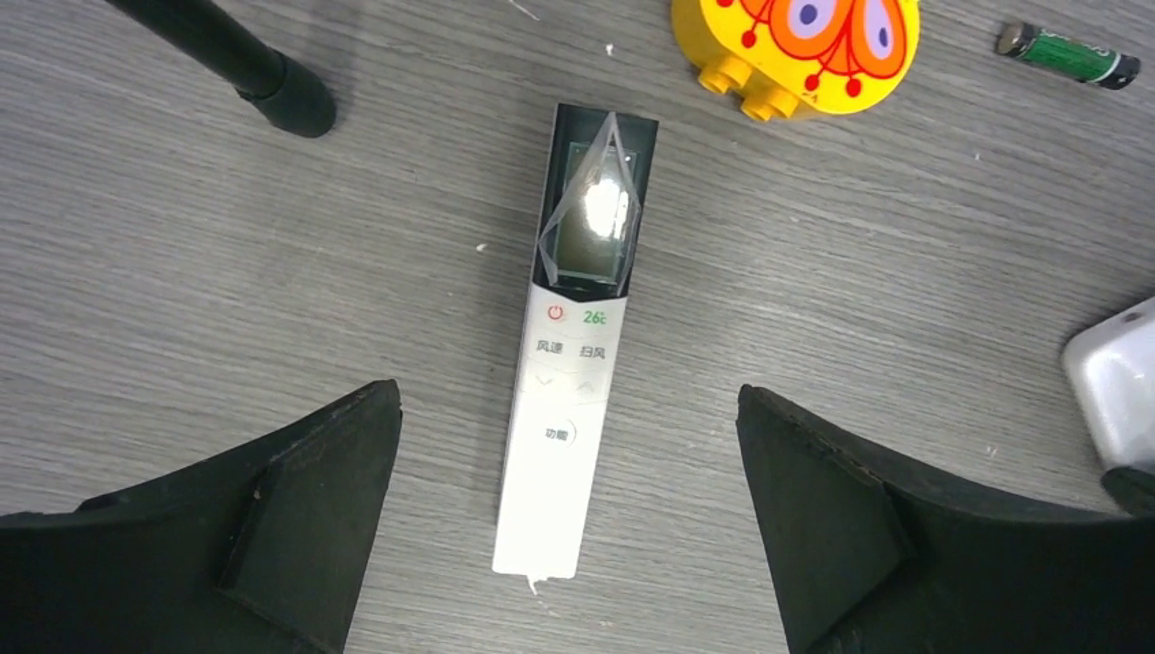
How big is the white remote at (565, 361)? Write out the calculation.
Physical span ≈ 15.0 cm
Edge pixels: (529, 579), (608, 111)
Apparent span = √((608 − 529)² + (579 − 111)²) = 475 px
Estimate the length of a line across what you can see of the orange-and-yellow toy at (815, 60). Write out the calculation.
Physical span ≈ 5.9 cm
Edge pixels: (691, 60), (911, 60)
Apparent span = 911 − 691 = 220 px
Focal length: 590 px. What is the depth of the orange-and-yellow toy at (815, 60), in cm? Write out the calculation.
Depth = focal length × physical span ÷ apparent span = 590 × 5.9 ÷ 220 = 15.8 cm
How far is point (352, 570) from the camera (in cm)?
11.8
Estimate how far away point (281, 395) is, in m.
0.201
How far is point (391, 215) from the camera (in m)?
0.188
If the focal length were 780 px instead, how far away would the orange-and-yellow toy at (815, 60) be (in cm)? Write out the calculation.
Depth = focal length × physical span ÷ apparent span = 780 × 5.9 ÷ 220 = 20.9 cm
